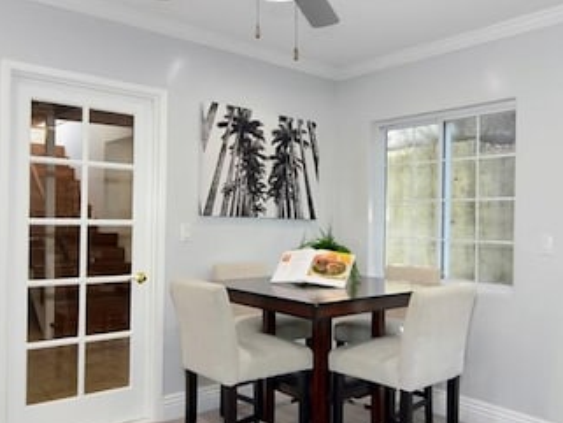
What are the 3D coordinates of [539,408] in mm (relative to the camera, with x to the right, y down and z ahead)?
(1477, 1124, 3166)

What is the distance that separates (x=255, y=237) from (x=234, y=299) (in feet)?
4.24

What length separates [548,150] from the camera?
10.4 ft

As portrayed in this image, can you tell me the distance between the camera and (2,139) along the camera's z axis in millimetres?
3051

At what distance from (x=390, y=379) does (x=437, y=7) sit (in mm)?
2055

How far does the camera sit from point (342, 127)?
4551mm

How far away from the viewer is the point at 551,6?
3.08m

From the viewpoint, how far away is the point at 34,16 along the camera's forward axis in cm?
317

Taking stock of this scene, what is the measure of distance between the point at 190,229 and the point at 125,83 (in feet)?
3.21

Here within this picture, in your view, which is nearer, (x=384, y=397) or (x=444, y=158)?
(x=384, y=397)

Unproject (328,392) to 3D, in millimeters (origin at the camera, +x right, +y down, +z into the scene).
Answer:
(241, 901, 2830)

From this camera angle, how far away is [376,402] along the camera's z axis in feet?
10.0

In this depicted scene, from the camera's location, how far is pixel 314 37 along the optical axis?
381 centimetres

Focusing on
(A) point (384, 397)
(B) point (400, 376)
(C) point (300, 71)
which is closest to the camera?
(B) point (400, 376)

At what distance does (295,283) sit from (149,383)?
1.21 m

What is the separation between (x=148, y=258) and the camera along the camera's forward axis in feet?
11.8

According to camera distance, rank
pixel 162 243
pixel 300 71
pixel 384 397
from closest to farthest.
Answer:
pixel 384 397 < pixel 162 243 < pixel 300 71

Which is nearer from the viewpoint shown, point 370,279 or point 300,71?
point 370,279

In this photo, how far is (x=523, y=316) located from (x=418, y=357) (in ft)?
3.91

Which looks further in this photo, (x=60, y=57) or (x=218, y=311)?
(x=60, y=57)

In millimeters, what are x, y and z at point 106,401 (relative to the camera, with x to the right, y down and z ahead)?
(-1031, 1125, 3460)

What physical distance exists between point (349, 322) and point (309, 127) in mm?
1653

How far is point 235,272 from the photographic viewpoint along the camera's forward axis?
3.76 metres
